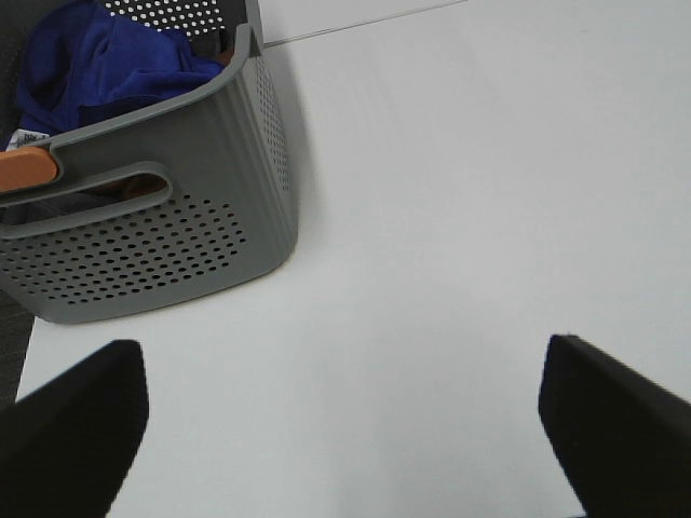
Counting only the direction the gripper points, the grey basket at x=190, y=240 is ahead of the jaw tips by 26.2 centimeters.
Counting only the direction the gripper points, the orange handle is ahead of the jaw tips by 19.5 centimeters.
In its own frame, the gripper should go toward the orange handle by 17.2 centimeters left and 0.2 centimeters up.
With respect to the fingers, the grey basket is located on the left.
